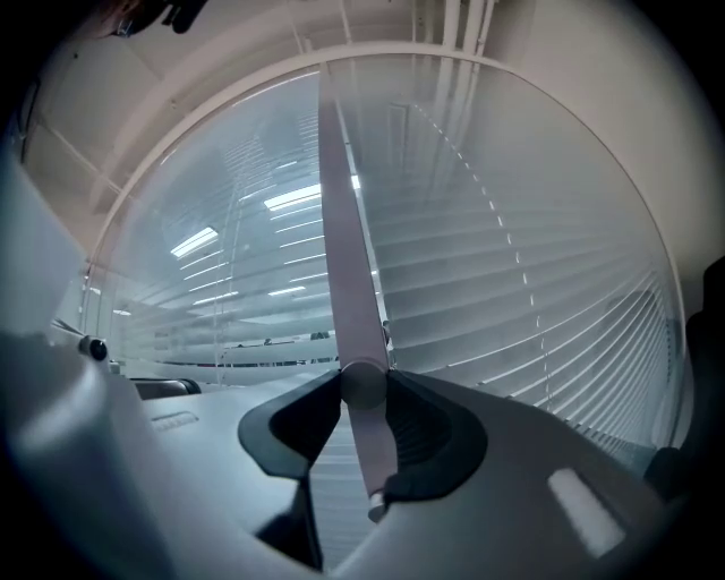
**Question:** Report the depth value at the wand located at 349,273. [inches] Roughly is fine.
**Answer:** 5in

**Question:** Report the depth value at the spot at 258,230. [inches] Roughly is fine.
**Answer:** 8in

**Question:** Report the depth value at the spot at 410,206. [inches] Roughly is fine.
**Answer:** 7in

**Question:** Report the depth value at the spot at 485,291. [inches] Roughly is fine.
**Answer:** 6in

